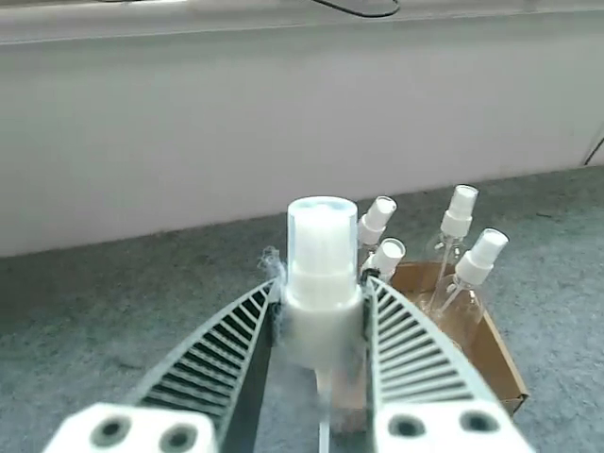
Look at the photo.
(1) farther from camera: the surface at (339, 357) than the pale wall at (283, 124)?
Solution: No
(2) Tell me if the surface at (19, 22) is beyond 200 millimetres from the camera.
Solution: Yes
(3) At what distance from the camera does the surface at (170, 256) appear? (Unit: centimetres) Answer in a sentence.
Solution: The estimated depth of the surface at (170, 256) from the camera is 50.6 centimetres.
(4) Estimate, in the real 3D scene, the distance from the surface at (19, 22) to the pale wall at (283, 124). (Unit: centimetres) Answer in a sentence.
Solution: The real-world distance between the surface at (19, 22) and the pale wall at (283, 124) is approximately 26.5 centimetres.
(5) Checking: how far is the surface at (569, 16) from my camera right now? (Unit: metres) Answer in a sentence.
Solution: From the viewpoint of this photo, the surface at (569, 16) is 0.518 metres away.
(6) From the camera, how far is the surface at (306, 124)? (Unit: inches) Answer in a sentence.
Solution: The z-distance from the camera to the surface at (306, 124) is 20.1 inches.
